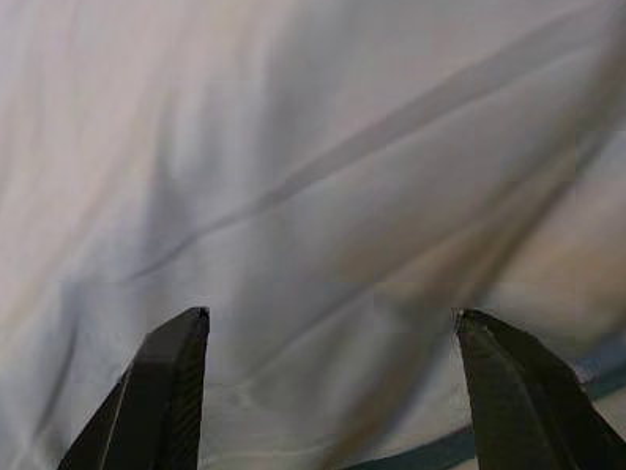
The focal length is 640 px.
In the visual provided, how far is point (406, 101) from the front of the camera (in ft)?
0.344

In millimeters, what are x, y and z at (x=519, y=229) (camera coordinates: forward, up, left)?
(117, 1, -37)

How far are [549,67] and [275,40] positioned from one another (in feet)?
0.137

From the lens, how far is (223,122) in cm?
11.8

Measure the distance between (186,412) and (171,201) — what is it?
0.144 ft

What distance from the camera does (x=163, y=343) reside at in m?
0.092

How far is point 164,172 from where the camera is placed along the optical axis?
0.114 meters

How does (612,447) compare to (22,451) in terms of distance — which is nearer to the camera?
(612,447)

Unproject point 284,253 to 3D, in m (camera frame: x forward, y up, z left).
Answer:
(0.119, -0.003, 0.005)

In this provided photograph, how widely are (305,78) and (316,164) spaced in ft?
0.050

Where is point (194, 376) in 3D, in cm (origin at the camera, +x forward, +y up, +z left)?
(9.3, -2.1, 1.8)

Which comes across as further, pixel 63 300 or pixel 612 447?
pixel 63 300

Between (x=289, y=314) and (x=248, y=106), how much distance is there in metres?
0.042

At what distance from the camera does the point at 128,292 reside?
0.433 feet

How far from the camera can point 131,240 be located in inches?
4.87

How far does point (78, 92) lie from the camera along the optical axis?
0.497 ft

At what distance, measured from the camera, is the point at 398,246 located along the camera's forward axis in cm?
11.7

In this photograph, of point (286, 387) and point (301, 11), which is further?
point (286, 387)

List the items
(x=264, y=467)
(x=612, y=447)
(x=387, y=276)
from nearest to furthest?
(x=612, y=447), (x=387, y=276), (x=264, y=467)

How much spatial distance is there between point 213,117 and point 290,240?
0.026m

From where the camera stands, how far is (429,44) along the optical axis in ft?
0.329

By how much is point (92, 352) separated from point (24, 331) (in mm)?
19

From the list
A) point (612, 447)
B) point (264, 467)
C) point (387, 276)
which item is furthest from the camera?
point (264, 467)
